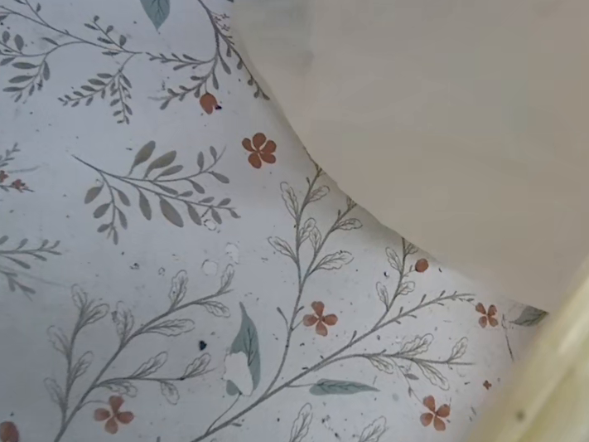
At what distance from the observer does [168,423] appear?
8.13 inches

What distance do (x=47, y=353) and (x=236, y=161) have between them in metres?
0.106

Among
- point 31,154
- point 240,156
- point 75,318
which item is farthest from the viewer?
point 240,156

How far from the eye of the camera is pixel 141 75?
26.8cm

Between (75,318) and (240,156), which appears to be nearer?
(75,318)

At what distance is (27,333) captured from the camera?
0.211m

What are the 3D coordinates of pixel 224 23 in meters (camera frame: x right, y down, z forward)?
(-0.032, -0.089, 0.291)

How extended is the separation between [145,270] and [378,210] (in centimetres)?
9.6

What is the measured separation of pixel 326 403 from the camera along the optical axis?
0.220 meters

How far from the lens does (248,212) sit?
9.83 inches

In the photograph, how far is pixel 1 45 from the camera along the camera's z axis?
25.8 centimetres

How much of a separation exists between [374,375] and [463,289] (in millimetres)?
61

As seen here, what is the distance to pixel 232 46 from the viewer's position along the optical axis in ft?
0.939

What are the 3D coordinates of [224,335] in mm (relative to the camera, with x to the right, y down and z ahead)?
(-27, 44, 224)

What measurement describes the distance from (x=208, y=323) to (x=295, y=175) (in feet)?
0.253

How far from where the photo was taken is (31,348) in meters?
0.209

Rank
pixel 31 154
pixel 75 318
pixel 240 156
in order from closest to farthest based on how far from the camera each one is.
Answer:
pixel 75 318 < pixel 31 154 < pixel 240 156

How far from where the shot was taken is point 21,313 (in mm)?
214

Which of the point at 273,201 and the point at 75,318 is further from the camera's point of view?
the point at 273,201

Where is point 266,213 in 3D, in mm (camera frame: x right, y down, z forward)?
(-12, -2, 251)

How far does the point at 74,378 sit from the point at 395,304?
131 millimetres

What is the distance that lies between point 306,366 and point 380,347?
0.111ft

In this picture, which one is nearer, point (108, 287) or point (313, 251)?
point (108, 287)
